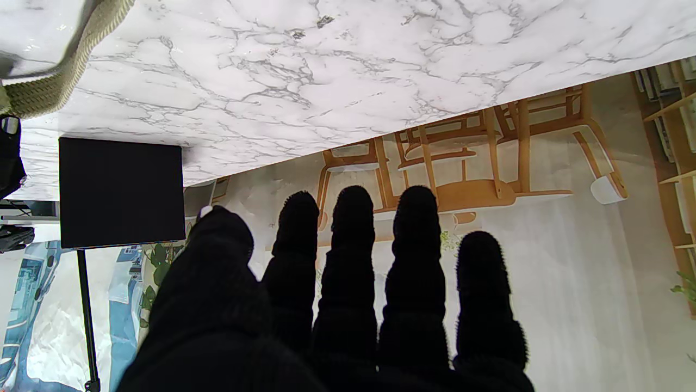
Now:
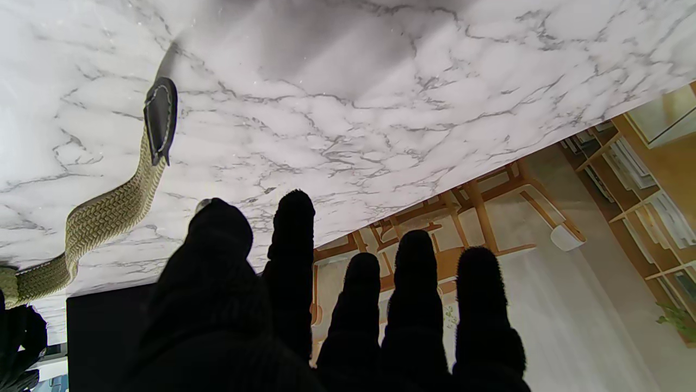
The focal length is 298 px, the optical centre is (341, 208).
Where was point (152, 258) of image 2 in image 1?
[161, 100]
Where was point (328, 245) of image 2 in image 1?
[347, 151]
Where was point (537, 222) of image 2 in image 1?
[581, 169]
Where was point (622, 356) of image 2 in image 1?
[624, 313]
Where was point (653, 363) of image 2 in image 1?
[651, 326]
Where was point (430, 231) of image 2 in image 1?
[462, 157]
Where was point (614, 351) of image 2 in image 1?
[617, 307]
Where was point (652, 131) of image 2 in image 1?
out of view
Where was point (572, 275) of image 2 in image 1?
[600, 229]
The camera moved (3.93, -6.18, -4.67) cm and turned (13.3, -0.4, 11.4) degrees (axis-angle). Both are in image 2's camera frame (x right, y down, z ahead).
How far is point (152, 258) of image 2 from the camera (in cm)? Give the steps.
In image 1: (161, 100)
Lens distortion: small
Corrected for the turn = (161, 100) rotated by (-13.3, 0.4, -11.4) degrees = (161, 208)
Disparity in y = 208 - 258 = -50 px
Pixels from centre = 208 - 208 = 0 px
Depth = (focal length * move down - pixels from centre * move ahead) / disparity = (298 * (-6.18) - 0 * (-4.67)) / (-50) = (-1841.64 - 0) / (-50) = -1841.64 / (-50) = 36.8 cm
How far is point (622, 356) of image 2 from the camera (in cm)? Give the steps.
In image 1: (624, 313)
Lens distortion: small
Corrected for the turn = (624, 313) rotated by (-13.3, 0.4, -11.4) degrees = (679, 332)
Disparity in x = 679 - 622 = 57 px
Pixels from centre = 679 - 341 = 338 px
Depth = (focal length * move right - pixels from centre * move ahead) / disparity = (298 * 3.93 - 338 * (-4.67)) / 57 = (1171.14 - (-1578.46)) / 57 = 2749.6 / 57 = 48.2 cm
